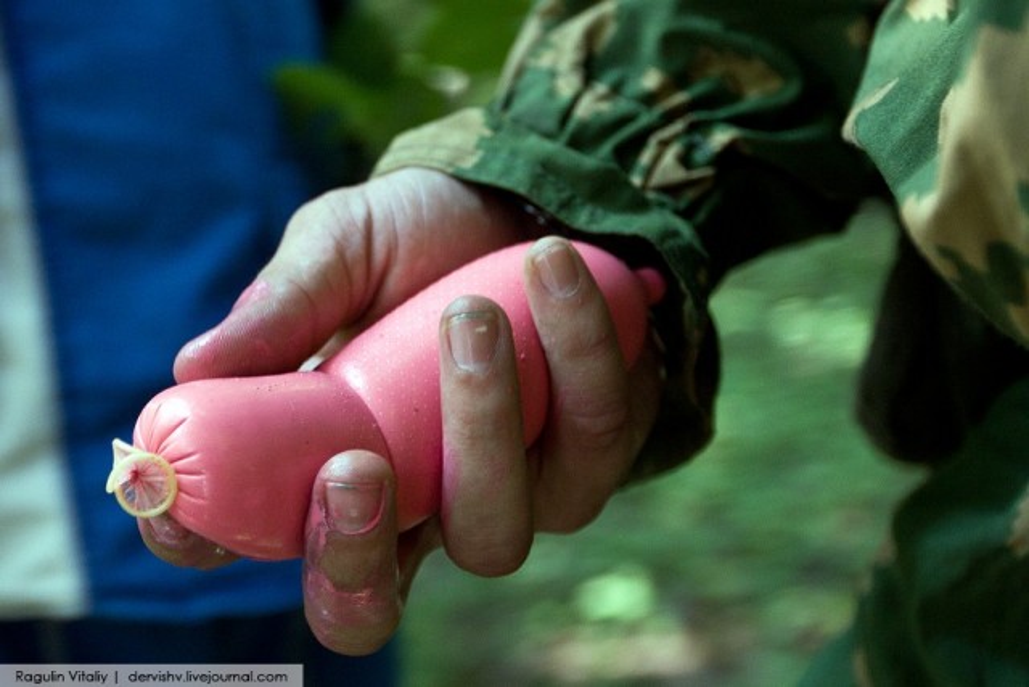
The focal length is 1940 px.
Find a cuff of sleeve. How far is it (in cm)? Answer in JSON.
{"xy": [608, 227], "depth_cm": 45.7}
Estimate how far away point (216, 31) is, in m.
0.572
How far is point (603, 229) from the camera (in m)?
0.456
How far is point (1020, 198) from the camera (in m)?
0.342
